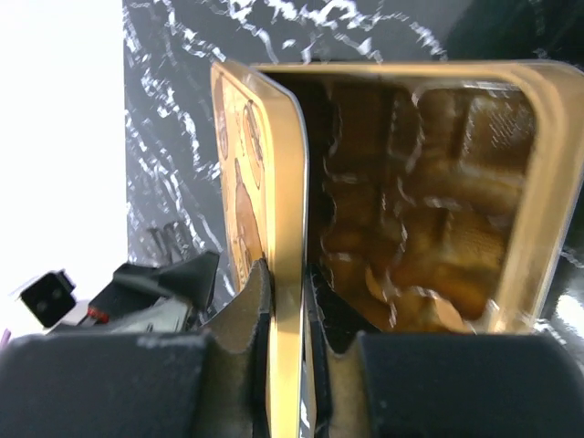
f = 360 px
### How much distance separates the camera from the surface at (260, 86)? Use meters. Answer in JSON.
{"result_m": 0.128}

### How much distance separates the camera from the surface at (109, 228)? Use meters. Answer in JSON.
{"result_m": 0.788}

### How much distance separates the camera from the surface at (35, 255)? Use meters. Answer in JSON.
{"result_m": 0.720}

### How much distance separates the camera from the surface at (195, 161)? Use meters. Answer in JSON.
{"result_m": 0.410}

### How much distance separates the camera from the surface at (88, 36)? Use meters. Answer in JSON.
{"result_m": 0.486}

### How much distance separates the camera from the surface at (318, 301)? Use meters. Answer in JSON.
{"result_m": 0.099}

